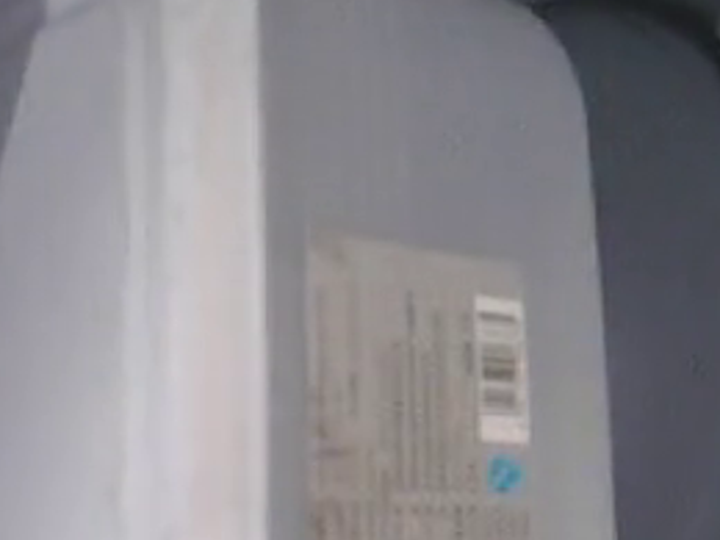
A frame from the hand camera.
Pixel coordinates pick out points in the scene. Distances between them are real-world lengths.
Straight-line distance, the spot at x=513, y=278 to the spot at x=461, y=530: 0.03 meters.
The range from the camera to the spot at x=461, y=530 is 0.15 meters.
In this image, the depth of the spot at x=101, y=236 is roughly 0.14 meters.
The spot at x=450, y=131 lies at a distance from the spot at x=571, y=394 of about 0.03 meters.
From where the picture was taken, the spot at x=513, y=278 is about 0.16 meters away.
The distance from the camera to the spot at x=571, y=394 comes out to 0.16 meters.
